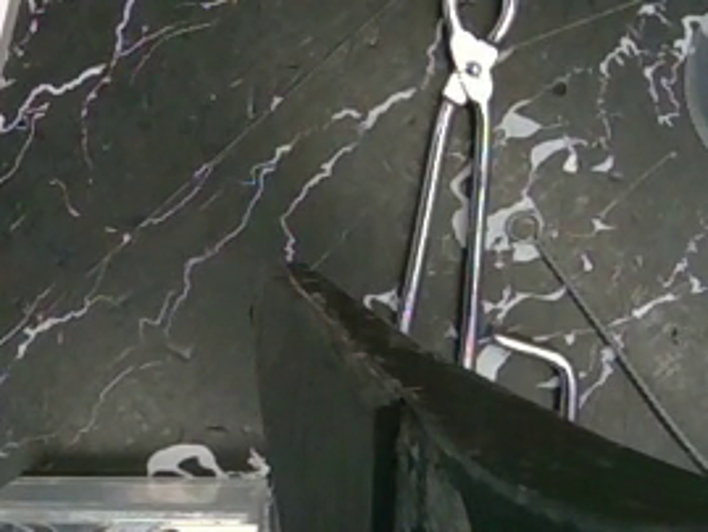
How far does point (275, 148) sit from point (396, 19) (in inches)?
1.96

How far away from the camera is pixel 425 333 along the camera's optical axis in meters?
0.335

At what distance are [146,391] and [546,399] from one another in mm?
110

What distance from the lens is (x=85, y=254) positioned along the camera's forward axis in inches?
13.21

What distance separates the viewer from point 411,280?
32.9cm

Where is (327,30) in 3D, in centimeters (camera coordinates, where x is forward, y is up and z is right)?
(33.2, 6.7, -0.8)

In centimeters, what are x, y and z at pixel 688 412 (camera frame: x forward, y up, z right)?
(33.5, -3.7, 8.3)

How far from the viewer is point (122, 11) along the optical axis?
1.090 ft

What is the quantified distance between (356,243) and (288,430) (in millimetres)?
205

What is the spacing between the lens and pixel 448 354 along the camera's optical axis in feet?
1.099

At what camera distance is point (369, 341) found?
116 millimetres

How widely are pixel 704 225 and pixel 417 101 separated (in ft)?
0.262

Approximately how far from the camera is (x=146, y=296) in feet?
1.102

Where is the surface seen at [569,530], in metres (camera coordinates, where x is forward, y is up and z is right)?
(0.067, -0.014, 0.011)

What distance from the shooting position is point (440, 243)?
0.333m

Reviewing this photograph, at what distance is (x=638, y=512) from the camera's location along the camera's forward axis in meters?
0.072
